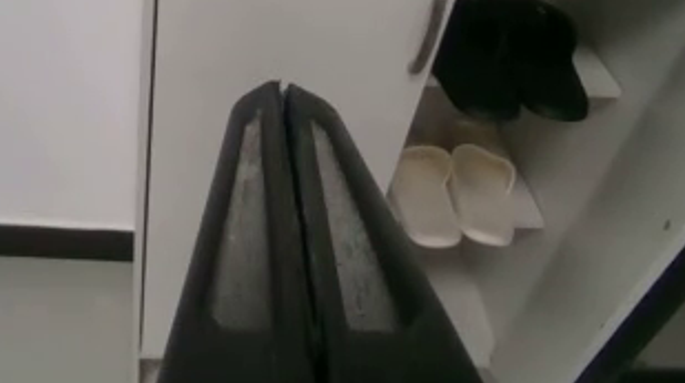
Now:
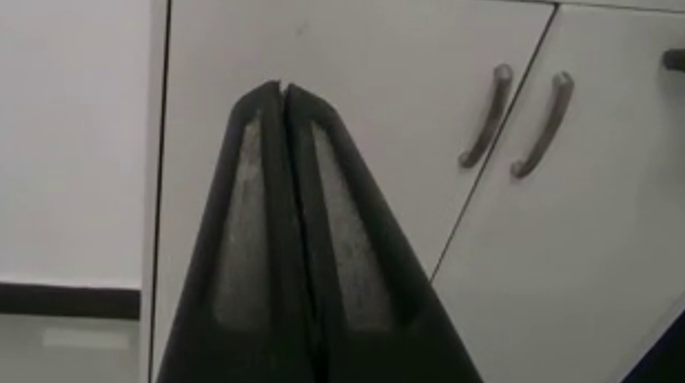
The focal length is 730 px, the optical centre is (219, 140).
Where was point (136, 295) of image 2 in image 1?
[129, 237]
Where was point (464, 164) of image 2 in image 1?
[411, 72]
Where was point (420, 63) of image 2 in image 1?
out of view
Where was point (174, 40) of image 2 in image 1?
out of view
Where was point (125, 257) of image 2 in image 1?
[118, 199]
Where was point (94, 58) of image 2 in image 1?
[92, 5]
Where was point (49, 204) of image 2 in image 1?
[50, 147]
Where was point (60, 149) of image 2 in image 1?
[61, 92]
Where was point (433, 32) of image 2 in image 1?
out of view
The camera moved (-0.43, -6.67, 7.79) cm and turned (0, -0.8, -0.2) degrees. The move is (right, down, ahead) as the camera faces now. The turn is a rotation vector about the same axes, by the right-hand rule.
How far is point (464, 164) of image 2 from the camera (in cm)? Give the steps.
In image 1: (411, 72)
Lens distortion: small
With the camera's turn undone = (411, 72) rotated by (0, 0.8, 0.2) degrees = (422, 72)
Shift in y = 72 - 164 = -92 px
Pixels from centre = 72 - 140 = -68 px
Depth = (focal length · move down - pixels from centre · move ahead) / shift = (730 · (-6.67) - (-68) · 7.79) / (-92) = (-4869.1 - (-529.72)) / (-92) = -4339.38 / (-92) = 47.2 cm
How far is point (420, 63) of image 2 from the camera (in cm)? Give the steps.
In image 1: out of view, so can't triangulate
Depth ≈ 41.8 cm
